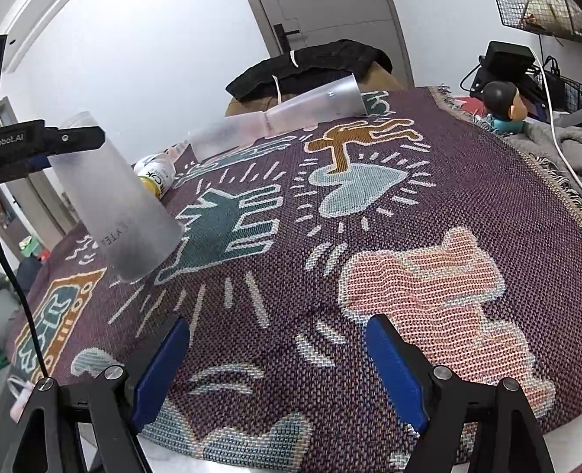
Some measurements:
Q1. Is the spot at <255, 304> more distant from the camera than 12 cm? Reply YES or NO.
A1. YES

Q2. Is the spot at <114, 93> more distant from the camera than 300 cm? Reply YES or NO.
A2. NO

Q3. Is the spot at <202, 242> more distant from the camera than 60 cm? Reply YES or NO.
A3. NO

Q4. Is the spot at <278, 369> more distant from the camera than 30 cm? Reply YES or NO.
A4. NO

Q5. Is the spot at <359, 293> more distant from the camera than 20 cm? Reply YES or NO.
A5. NO

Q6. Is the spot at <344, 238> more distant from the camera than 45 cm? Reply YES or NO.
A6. NO

